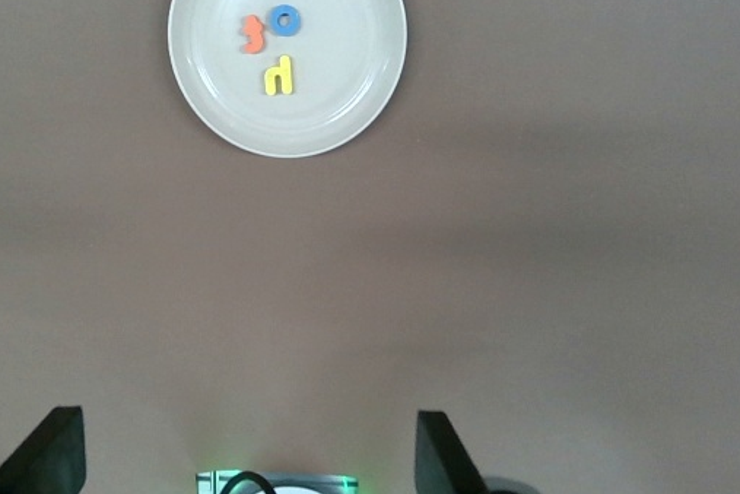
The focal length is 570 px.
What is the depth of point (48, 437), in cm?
13.0
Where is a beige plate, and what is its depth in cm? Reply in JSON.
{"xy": [342, 98], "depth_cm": 50.0}
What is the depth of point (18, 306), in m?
0.59
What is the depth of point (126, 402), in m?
0.64
